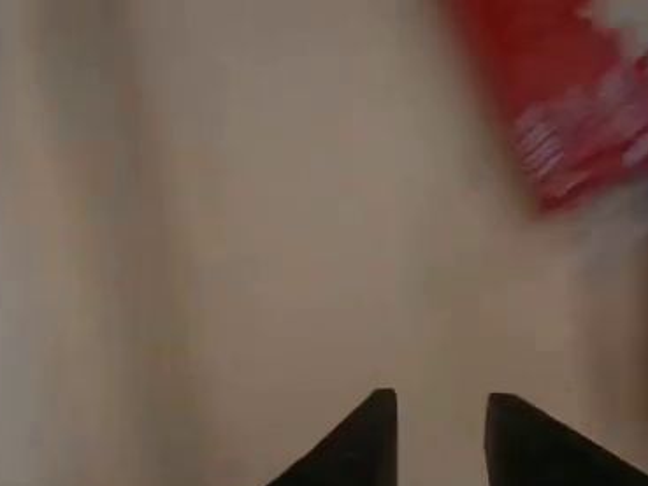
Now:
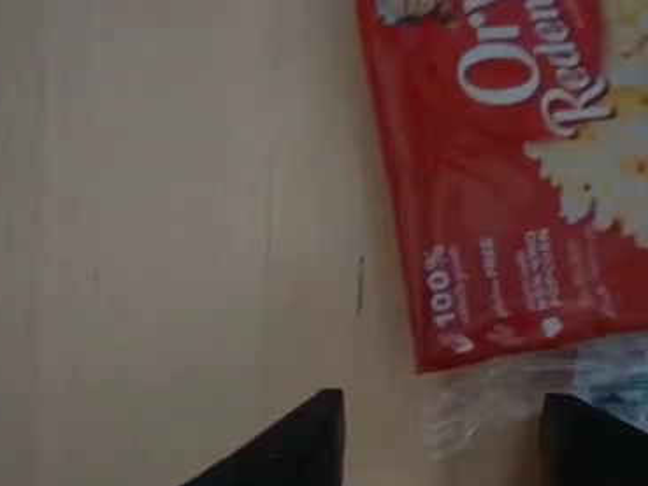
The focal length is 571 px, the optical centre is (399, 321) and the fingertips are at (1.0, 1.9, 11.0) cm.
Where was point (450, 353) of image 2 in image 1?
[553, 199]
